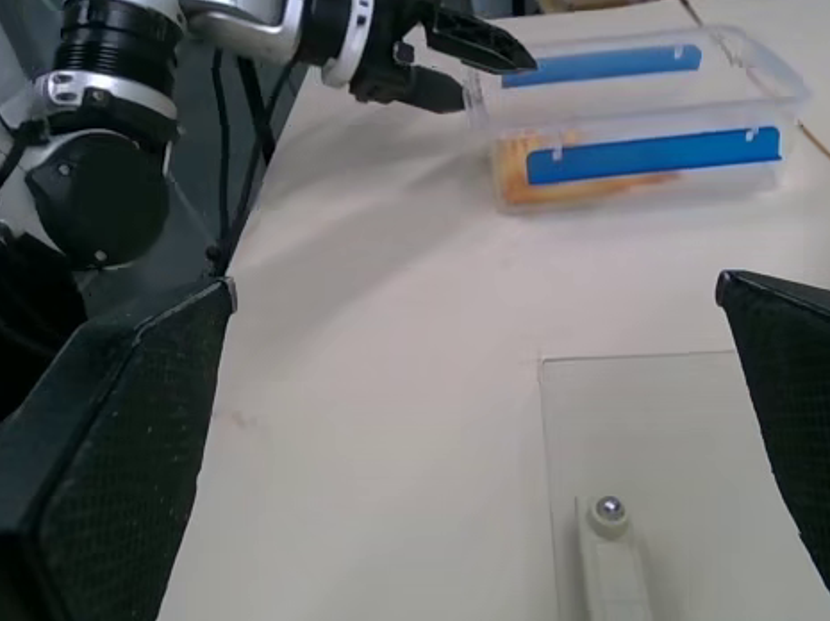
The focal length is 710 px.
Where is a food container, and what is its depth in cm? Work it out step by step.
Pixel: (625, 124)
Edge pixels: (479, 132), (803, 104)
Apparent span = √((803 − 479)² + (132 − 104)²) = 325 px
Actual span ≈ 18.3 cm
Distance from the camera = focal length × actual span / apparent span = 710 × 18.3 / 325 = 40.0 cm
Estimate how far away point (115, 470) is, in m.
0.06
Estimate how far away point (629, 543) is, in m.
0.24
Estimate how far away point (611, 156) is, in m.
0.39
